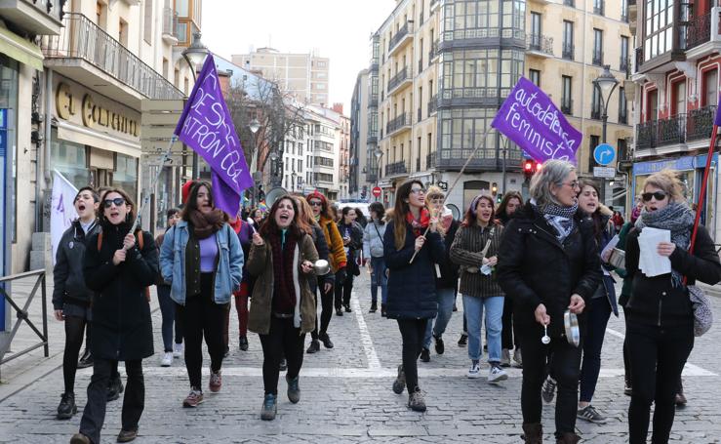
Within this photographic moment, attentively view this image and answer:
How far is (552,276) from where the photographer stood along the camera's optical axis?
469 centimetres

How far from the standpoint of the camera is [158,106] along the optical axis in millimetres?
11930

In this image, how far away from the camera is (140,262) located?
5184 millimetres

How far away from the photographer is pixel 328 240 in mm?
9516

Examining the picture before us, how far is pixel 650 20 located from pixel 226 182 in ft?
89.7

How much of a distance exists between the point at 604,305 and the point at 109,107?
1843 cm

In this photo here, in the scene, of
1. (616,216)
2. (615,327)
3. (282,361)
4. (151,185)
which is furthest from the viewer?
(616,216)

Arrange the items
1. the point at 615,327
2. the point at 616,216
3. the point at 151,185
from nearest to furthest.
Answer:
the point at 151,185, the point at 615,327, the point at 616,216

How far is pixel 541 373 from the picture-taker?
15.9ft

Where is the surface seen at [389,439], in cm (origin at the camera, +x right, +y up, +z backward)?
(20, -151, -549)

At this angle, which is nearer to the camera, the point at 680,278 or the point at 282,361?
the point at 680,278

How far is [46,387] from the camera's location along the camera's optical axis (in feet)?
22.6

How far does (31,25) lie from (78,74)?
10.2ft

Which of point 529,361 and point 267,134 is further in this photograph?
point 267,134

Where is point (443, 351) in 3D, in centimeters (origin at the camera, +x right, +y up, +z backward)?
(94, -147, -893)

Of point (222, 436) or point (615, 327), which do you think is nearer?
point (222, 436)

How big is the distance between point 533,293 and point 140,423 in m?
3.07

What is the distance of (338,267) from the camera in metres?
8.12

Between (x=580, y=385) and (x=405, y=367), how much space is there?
55.5 inches

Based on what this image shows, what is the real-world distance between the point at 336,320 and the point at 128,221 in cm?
668

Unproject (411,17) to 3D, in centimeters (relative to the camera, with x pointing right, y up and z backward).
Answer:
(370, 1495, -5759)

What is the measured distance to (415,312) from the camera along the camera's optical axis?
6.38 metres

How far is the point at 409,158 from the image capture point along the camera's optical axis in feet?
189
